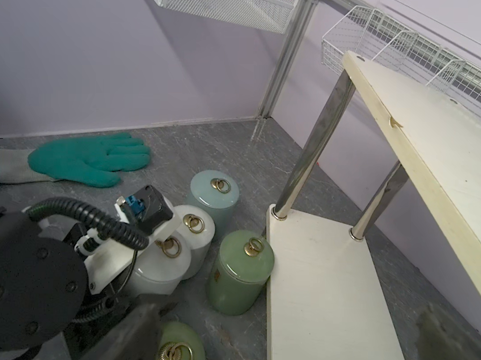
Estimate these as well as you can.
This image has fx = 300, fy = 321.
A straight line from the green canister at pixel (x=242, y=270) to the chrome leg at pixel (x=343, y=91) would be 261 millimeters long.
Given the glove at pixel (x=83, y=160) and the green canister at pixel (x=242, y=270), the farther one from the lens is the glove.
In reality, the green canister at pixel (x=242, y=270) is 72 millimeters wide.
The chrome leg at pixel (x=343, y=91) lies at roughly 413 millimeters from the camera.
